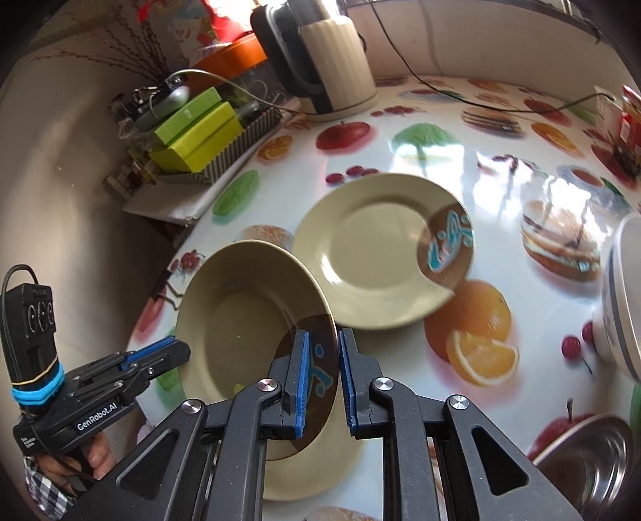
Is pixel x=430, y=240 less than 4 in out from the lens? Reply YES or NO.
NO

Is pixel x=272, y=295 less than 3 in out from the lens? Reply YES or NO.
NO

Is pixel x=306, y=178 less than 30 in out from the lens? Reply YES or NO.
YES

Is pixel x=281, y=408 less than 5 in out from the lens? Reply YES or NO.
YES

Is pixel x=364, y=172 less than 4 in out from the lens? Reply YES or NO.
NO

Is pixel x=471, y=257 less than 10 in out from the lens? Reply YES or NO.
YES

